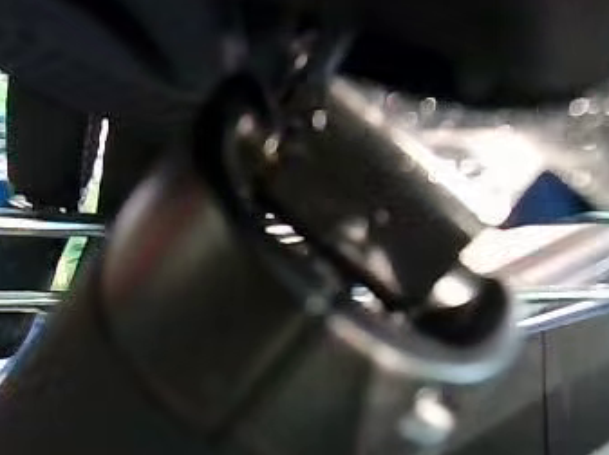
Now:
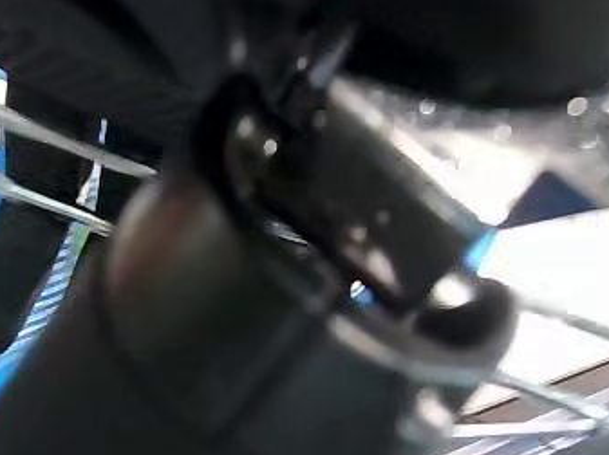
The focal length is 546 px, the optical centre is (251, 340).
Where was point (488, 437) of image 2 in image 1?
hidden
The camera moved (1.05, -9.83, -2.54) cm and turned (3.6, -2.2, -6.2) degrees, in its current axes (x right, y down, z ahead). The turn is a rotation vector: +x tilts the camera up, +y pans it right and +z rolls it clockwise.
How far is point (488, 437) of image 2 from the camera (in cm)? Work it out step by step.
Match in image 1: hidden, so can't triangulate
Estimated depth ≈ 69.4 cm
